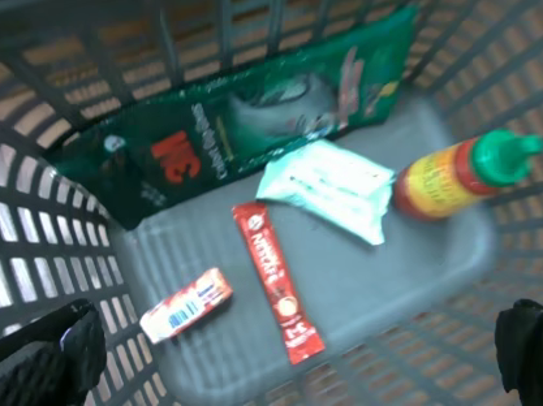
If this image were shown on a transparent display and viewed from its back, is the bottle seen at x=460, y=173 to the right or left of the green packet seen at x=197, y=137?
left
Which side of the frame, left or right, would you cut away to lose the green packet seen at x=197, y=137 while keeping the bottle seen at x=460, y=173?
left
